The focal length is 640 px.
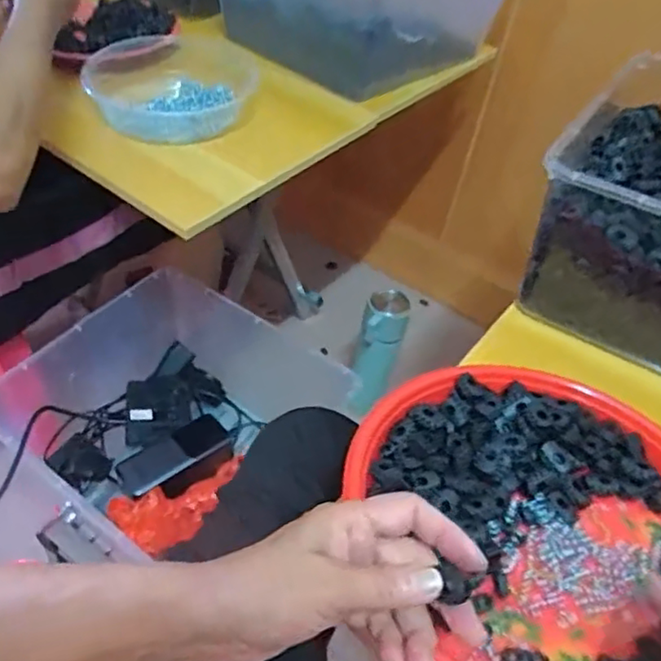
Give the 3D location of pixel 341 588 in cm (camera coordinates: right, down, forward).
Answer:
(0.3, 11.7, 29.6)

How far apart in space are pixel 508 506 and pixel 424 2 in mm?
537

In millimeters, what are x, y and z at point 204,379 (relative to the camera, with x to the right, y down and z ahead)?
(-167, 64, 820)

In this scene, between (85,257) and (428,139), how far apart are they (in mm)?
686

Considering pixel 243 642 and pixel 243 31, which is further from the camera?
pixel 243 31

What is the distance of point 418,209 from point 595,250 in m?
0.81

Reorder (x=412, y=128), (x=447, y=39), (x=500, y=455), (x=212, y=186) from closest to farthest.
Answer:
(x=500, y=455)
(x=212, y=186)
(x=447, y=39)
(x=412, y=128)

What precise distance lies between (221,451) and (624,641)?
43.6 centimetres

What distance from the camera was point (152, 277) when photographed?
2.555ft

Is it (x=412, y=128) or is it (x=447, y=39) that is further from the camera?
(x=412, y=128)

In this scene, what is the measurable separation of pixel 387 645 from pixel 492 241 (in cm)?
110.6

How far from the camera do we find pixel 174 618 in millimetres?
290

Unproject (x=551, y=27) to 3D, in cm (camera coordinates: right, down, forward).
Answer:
(32.7, -46.0, 102.3)

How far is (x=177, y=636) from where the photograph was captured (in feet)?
0.95

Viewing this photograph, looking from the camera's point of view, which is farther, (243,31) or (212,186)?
(243,31)

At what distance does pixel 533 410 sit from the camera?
461mm

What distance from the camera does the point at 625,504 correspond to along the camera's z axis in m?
0.45

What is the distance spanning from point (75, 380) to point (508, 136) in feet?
2.81

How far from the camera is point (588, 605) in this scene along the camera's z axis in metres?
0.40

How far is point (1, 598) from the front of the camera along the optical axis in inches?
11.39

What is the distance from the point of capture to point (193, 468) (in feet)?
2.29

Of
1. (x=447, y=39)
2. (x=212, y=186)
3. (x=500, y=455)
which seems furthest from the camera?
(x=447, y=39)

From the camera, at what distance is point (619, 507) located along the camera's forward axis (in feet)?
1.47
